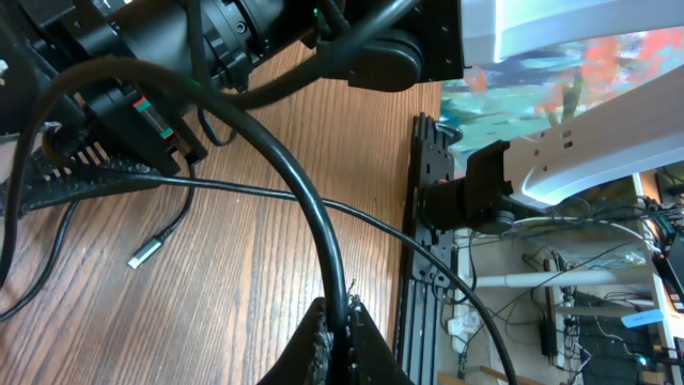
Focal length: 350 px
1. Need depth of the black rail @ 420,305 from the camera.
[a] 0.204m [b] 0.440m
b
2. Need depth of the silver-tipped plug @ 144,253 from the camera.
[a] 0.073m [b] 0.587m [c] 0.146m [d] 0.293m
d
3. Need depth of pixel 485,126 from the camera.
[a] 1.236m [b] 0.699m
a
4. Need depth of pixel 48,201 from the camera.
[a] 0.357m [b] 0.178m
b
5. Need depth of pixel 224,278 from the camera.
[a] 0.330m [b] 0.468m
a
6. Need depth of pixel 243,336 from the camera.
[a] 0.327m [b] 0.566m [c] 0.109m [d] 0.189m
a
